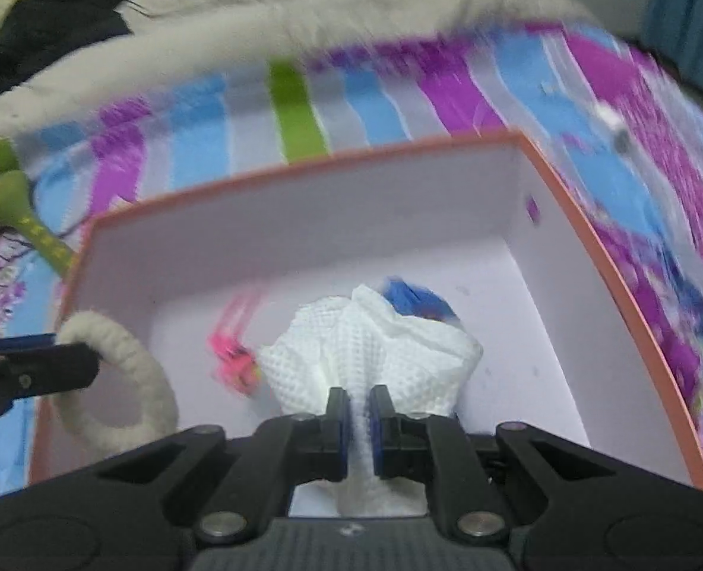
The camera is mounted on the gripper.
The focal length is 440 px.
Query: How far does the spot at [564, 300] lie from the point of view of this shot in inches?
Result: Its depth is about 11.2 in.
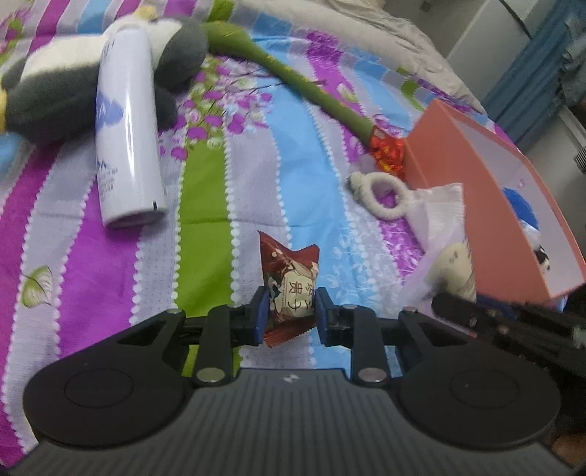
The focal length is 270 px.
Query: How far does the spot at [453, 40] lie from the point of view of this shot in inches?
Result: Its depth is about 53.5 in.
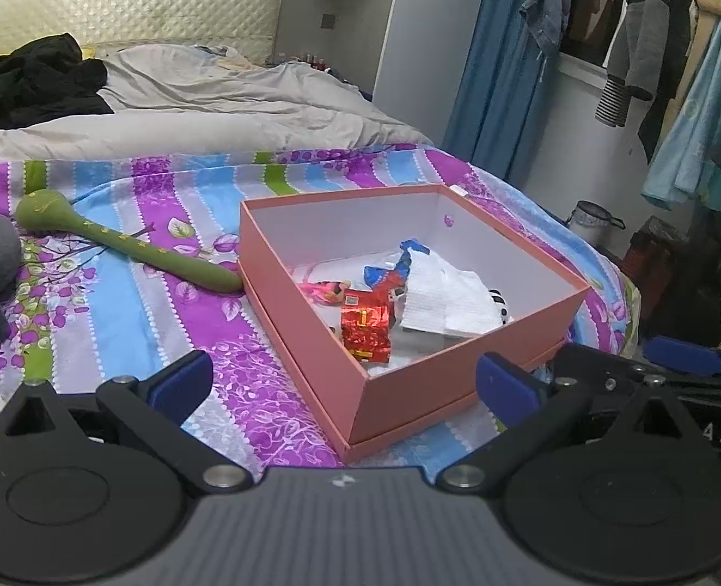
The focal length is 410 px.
Query: How far does the spot at [601, 113] lie from the point of view of this shot in inches?
Result: Its depth is about 57.4 in.
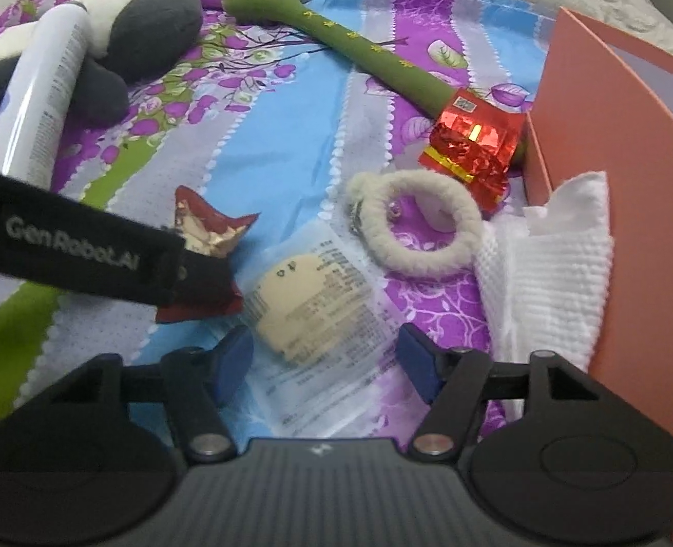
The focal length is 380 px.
Query: How far does the spot at [506, 286] lie from the point of view of this shot in inches?
Result: Its depth is about 6.2 in.
